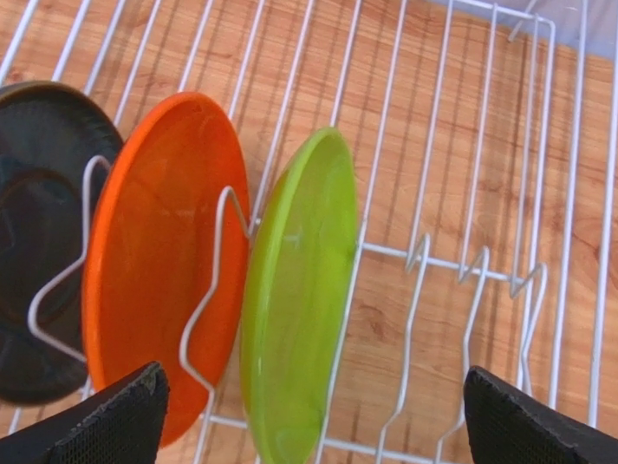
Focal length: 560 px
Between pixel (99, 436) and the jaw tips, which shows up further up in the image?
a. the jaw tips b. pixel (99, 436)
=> a.
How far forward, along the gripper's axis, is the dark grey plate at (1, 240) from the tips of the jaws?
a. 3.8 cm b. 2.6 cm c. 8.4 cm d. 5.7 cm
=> c.
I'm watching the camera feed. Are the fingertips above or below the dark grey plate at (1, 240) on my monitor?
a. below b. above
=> a.
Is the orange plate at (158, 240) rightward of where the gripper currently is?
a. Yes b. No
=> b.
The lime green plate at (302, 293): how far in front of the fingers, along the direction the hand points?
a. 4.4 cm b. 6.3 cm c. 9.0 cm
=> b.
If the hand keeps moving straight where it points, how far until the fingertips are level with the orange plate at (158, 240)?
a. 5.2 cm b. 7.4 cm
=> b.
